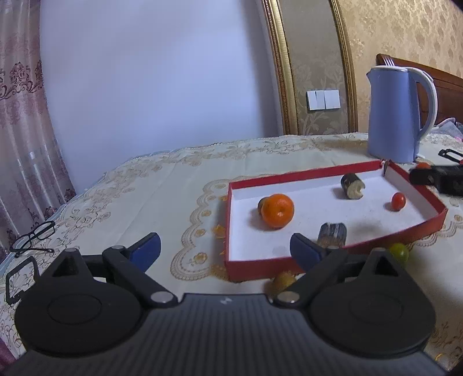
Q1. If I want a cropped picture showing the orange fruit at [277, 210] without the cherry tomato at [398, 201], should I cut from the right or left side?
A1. right

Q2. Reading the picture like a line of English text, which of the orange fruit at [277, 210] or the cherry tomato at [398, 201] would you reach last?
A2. the cherry tomato

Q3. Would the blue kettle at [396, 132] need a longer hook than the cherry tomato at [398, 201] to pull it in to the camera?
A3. yes

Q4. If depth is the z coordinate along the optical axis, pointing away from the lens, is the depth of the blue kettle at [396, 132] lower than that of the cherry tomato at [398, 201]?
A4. no

